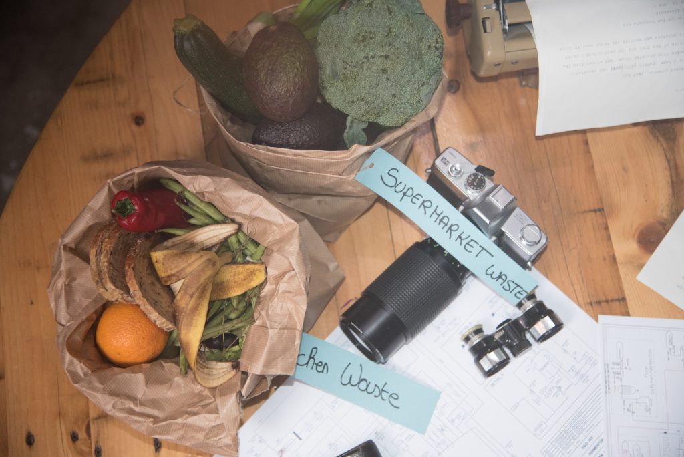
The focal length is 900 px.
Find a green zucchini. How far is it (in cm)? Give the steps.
Location: (212, 66)
Endpoints: (178, 20), (255, 122)
Size in pixels = √((255 - 178)² + (122 - 20)²) = 128 px
Real size ≈ 11.2 cm
Depth = focal length × real size / size in pixels = 900 × 11.2 / 128 = 78.8 cm
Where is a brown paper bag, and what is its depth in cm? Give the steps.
Location: (310, 168)
Endpoints: (204, 98), (376, 195)
Size in pixels = √((376 - 204)² + (195 - 98)²) = 197 px
Real size ≈ 17.9 cm
Depth = focal length × real size / size in pixels = 900 × 17.9 / 197 = 81.8 cm
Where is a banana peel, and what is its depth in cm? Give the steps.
Location: (202, 288)
Endpoints: (200, 228), (207, 387)
Size in pixels = √((207 - 200)² + (387 - 228)²) = 159 px
Real size ≈ 13.7 cm
Depth = focal length × real size / size in pixels = 900 × 13.7 / 159 = 77.5 cm
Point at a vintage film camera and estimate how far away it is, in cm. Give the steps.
Location: (447, 275)
Endpoints: (381, 361), (514, 197)
Size in pixels = √((514 - 381)² + (361 - 197)²) = 211 px
Real size ≈ 19.6 cm
Depth = focal length × real size / size in pixels = 900 × 19.6 / 211 = 83.6 cm
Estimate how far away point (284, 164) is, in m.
0.782
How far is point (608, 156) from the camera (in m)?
0.900
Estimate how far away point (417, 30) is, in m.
0.778
